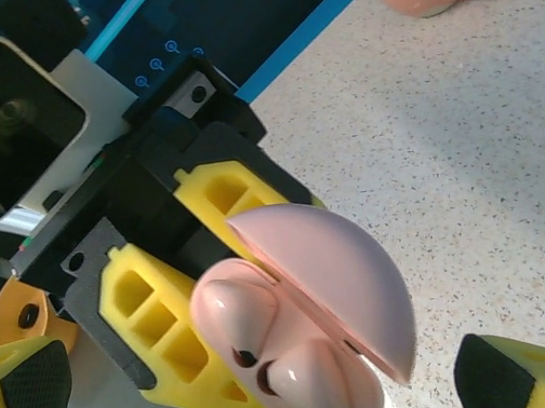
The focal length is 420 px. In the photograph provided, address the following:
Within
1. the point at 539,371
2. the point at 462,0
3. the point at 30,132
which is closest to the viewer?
the point at 539,371

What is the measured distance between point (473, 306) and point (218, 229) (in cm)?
30.4

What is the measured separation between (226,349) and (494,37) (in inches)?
18.48

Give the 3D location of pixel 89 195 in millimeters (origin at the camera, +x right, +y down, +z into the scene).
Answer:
(-58, -3, 131)

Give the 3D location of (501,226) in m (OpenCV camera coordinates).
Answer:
(0.192, 0.019, 0.361)

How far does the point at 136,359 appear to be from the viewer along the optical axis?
0.11 m

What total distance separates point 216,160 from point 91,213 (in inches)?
1.82

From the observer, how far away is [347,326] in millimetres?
73

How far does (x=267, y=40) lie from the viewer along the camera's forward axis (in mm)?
689

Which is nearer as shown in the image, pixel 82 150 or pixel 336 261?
pixel 336 261

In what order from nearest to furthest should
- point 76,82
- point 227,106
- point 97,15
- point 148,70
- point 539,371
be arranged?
point 539,371, point 76,82, point 227,106, point 97,15, point 148,70

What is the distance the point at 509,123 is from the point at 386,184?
0.12 metres

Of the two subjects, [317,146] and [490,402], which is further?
[317,146]

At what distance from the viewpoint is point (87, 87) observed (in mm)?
127

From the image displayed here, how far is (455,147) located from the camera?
1.367 ft

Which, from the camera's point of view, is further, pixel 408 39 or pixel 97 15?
pixel 97 15

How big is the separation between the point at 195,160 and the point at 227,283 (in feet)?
0.14

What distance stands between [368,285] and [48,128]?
81 mm

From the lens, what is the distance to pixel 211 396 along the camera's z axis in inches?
3.98

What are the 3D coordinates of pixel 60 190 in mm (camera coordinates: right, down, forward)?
(-71, -5, 138)

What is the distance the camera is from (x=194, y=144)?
0.398 ft

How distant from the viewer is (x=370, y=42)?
55.3cm

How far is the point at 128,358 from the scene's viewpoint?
0.11 meters
